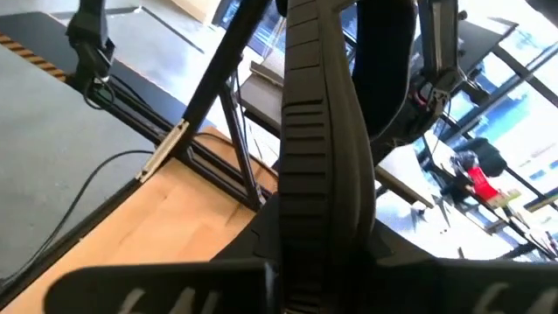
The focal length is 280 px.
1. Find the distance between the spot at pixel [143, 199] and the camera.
around 55.4 cm
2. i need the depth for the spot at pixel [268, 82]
around 110.5 cm
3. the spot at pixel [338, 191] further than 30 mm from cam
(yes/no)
yes
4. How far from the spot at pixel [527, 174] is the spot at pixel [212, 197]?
around 477.5 cm
